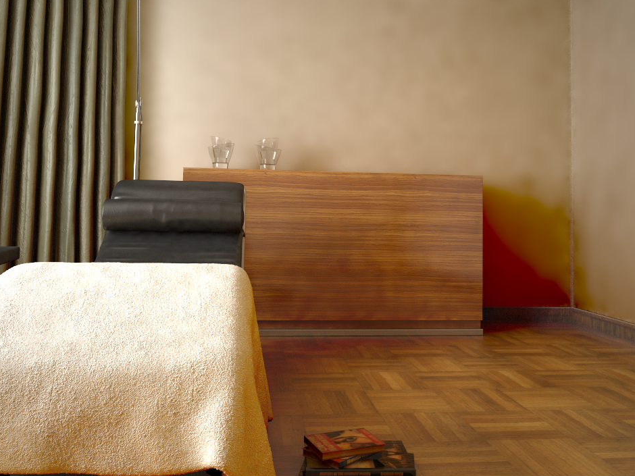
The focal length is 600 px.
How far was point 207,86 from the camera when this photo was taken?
3602 millimetres

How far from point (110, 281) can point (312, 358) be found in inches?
59.2

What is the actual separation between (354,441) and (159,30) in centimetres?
287

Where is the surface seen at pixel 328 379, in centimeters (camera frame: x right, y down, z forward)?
(4, 56, 244)

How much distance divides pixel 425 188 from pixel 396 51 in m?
1.00

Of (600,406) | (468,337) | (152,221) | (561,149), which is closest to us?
(600,406)

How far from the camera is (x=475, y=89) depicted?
381 cm

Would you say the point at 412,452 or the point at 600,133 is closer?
the point at 412,452

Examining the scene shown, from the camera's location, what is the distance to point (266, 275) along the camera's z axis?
3248 mm

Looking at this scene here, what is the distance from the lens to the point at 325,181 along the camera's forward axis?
327 cm

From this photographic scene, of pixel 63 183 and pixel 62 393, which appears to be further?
pixel 63 183

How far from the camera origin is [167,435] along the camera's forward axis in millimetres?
1111

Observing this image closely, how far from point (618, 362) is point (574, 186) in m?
1.42

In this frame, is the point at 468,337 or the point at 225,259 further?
the point at 468,337

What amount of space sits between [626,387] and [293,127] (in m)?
2.25

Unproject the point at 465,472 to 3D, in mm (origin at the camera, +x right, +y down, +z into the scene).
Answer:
(377, 594, 1587)

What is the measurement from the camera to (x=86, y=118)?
10.4ft

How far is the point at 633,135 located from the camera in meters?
3.27

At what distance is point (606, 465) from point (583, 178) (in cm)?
252

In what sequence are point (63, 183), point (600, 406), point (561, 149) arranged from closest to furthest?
1. point (600, 406)
2. point (63, 183)
3. point (561, 149)

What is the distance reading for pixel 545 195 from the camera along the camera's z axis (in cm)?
389

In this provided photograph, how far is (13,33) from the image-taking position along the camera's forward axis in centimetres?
288

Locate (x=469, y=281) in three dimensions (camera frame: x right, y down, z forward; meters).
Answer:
(0.85, 0.24, 3.39)
